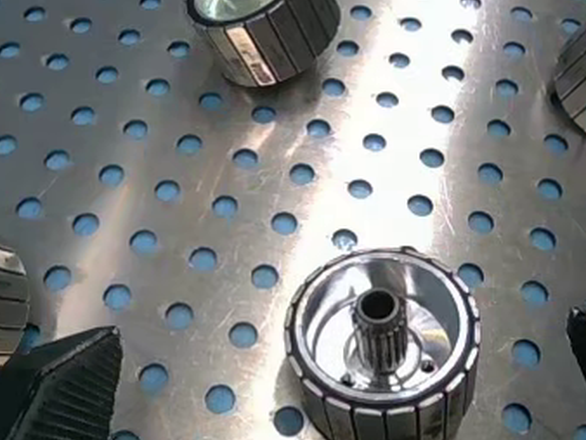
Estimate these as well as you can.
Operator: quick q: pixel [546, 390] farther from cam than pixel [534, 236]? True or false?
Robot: False
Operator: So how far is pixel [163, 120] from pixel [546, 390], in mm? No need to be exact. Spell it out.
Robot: One hundred eighteen millimetres
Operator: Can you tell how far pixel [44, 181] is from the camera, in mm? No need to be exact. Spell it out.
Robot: One hundred seventy-seven millimetres
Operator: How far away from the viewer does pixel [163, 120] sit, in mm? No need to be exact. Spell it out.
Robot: One hundred eighty-seven millimetres
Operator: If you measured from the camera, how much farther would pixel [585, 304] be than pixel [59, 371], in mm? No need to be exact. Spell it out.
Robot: Seventy-eight millimetres
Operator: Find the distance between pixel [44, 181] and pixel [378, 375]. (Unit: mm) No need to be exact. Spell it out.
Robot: One hundred three millimetres
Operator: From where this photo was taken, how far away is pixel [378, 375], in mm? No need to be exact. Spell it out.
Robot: One hundred twenty-seven millimetres
